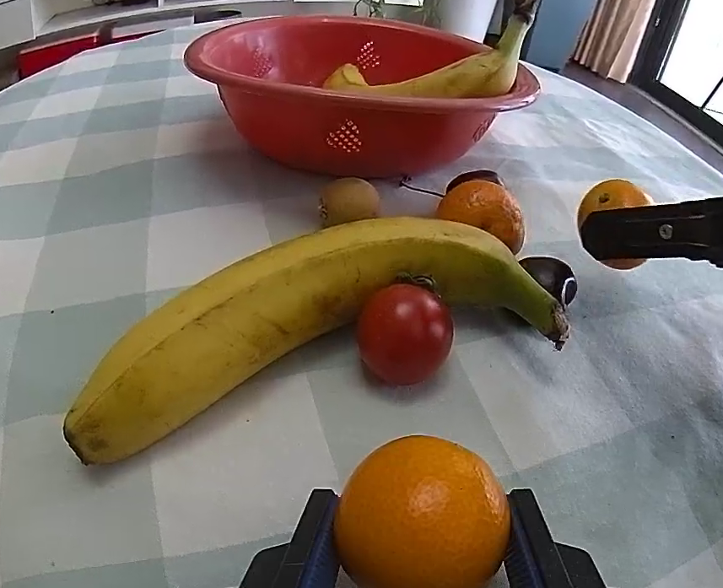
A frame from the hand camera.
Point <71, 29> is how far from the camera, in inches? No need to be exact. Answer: 63 inches
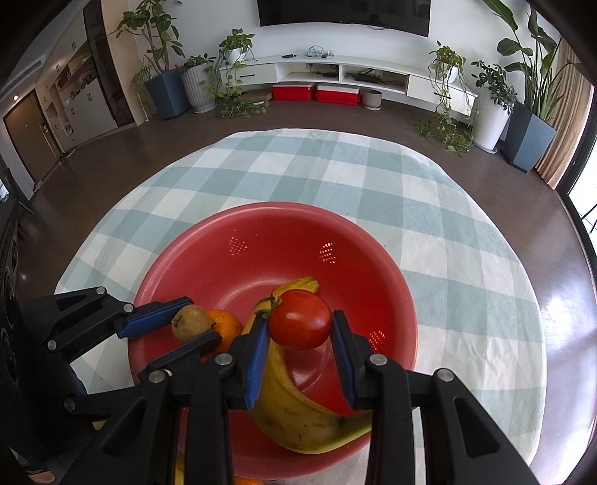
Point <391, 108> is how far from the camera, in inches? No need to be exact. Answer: 59 inches
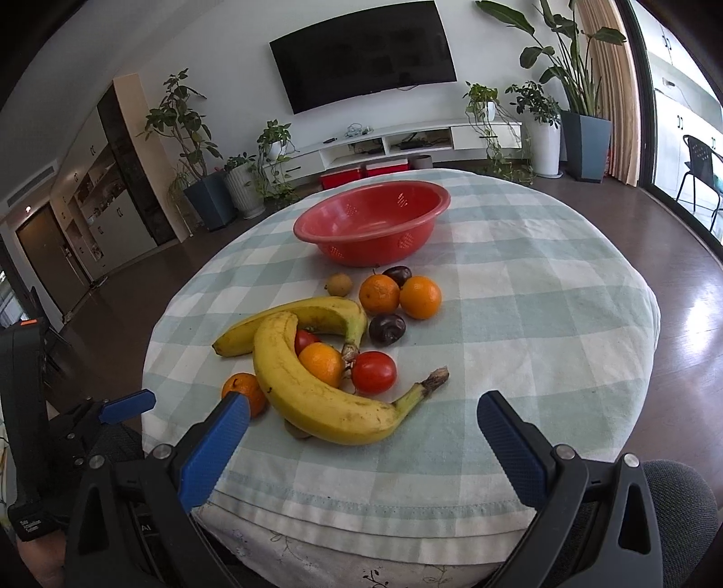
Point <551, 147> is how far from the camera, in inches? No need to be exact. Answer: 53 inches
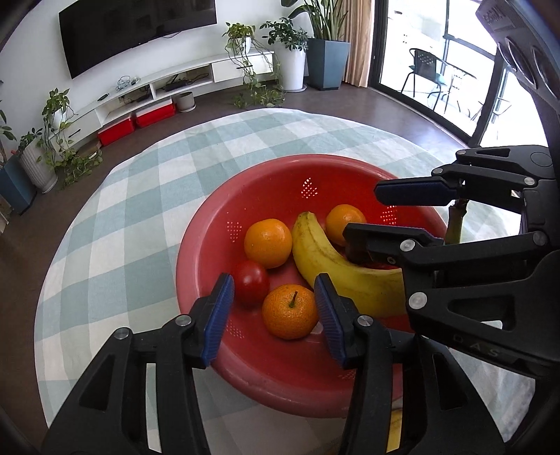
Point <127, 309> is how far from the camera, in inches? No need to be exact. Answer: 6 inches
